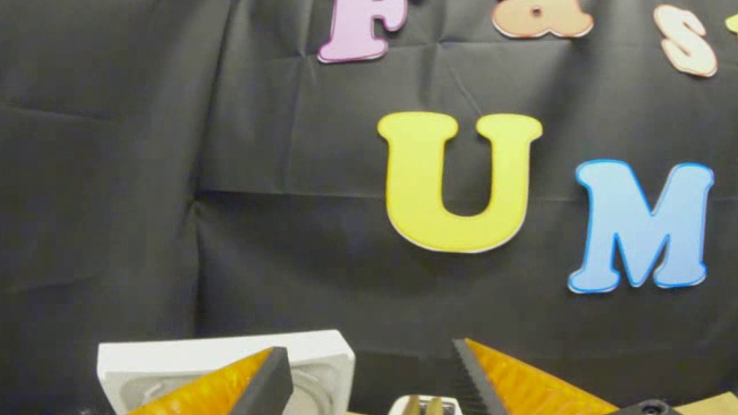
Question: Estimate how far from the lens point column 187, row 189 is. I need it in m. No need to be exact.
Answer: I'd estimate 0.92 m.

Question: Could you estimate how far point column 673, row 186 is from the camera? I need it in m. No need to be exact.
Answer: Close to 0.60 m.

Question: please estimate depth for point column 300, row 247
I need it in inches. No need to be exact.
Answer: I'd say 34 in.

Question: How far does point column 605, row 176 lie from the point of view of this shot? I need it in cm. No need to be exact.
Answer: About 66 cm.

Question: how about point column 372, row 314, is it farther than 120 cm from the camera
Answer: no

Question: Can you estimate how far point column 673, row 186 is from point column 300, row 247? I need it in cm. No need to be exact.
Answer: Estimated: 91 cm.

